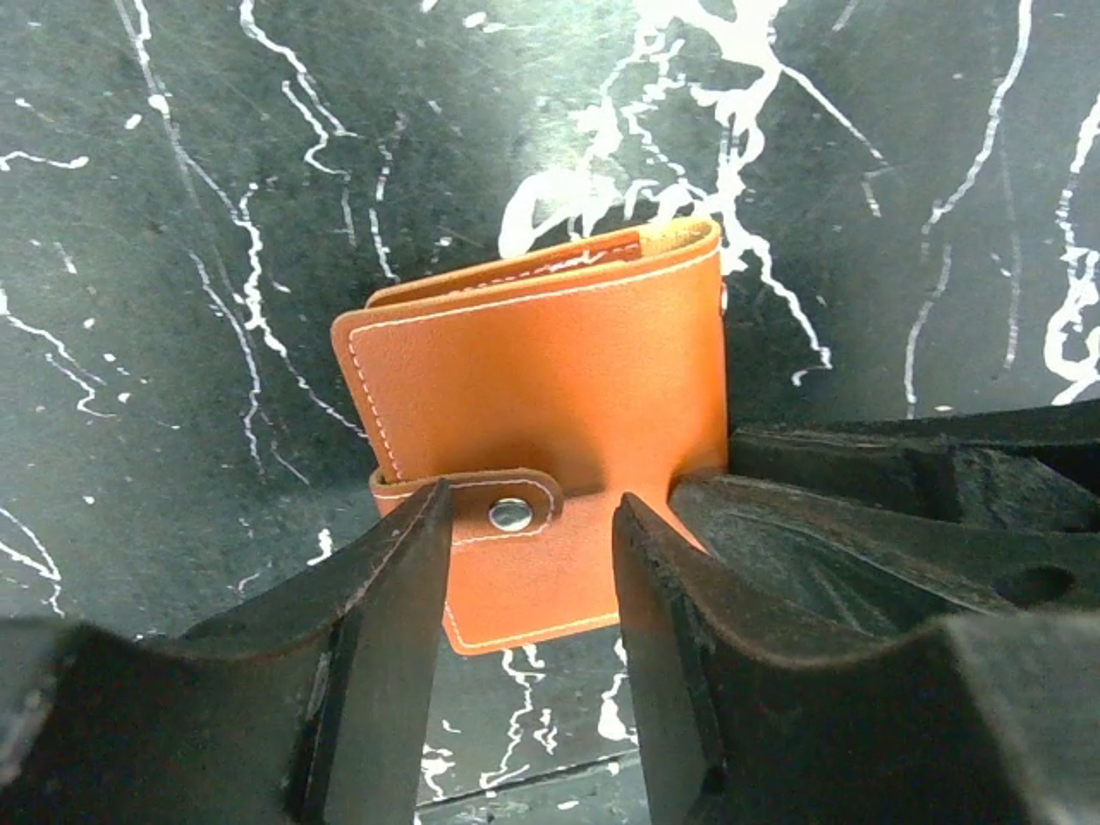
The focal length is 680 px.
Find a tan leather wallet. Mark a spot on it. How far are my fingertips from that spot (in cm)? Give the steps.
Where the fingertips would meet: pixel (529, 503), depth ≈ 14.9 cm
Tan leather wallet: pixel (552, 378), depth ≈ 13.6 cm
Forward = object depth - fingertip depth = 13.6 - 14.9 = -1.3 cm
Right of the fingertips ≈ 0.5 cm
Down from the fingertips ≈ -2.7 cm
Total distance = sqrt(forward^2 + right^2 + down^2) = sqrt((-1.3)^2 + 0.5^2 + (-2.7)^2) = 3.0 cm
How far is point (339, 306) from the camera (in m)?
0.135
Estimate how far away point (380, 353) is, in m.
0.129
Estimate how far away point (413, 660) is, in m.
0.107
